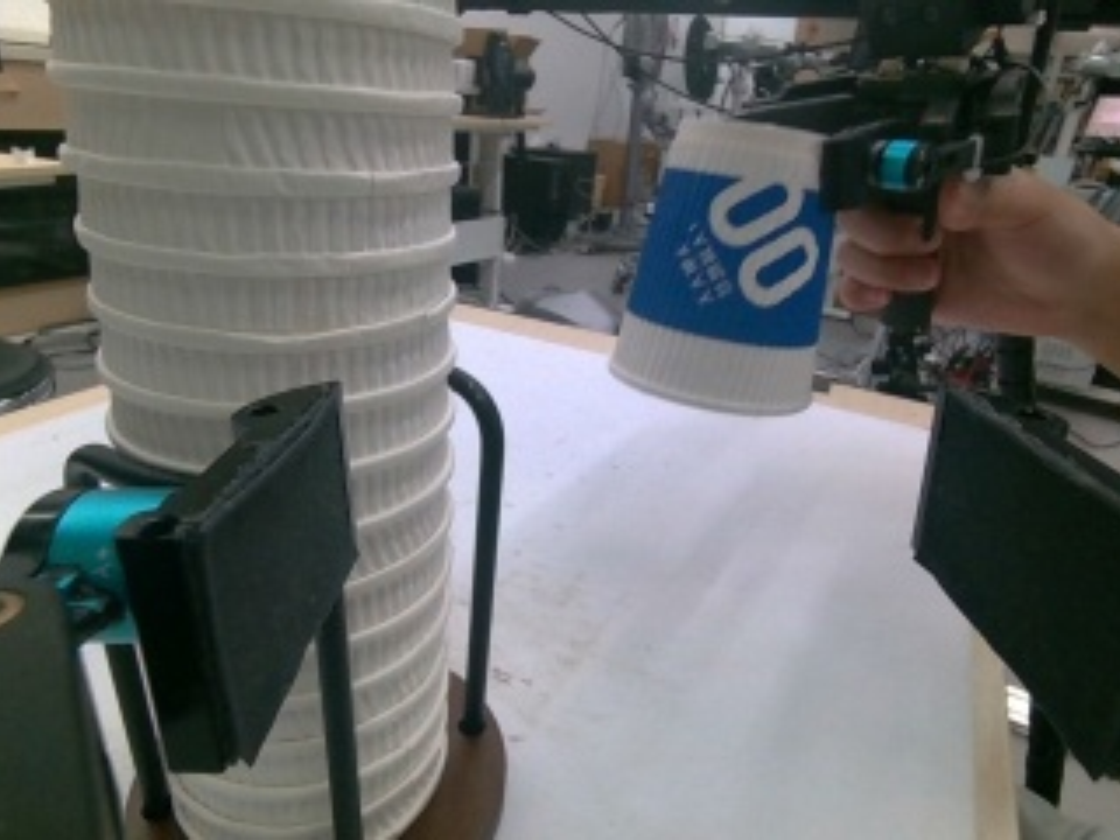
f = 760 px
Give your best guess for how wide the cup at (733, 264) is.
About 6.4 cm
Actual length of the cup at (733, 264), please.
About 9.1 cm
